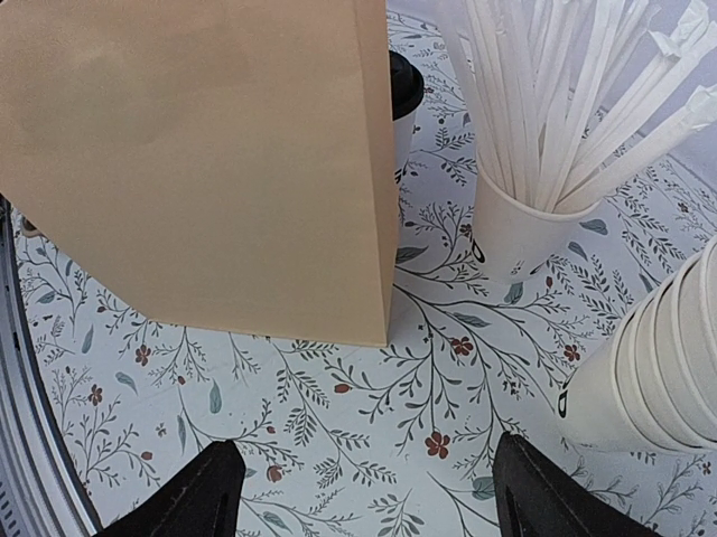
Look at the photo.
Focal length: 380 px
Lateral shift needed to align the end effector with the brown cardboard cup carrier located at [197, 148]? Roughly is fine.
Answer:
6 cm to the left
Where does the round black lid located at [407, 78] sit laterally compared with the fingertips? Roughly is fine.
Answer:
3 cm to the right
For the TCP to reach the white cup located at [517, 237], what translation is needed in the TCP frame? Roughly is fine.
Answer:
10 cm to the right; 1 cm up; 15 cm forward
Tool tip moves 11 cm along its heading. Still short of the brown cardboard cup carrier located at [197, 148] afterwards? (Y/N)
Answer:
N
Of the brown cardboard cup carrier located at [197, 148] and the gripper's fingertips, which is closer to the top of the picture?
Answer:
the brown cardboard cup carrier located at [197, 148]
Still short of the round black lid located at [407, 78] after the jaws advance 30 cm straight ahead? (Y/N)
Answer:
N
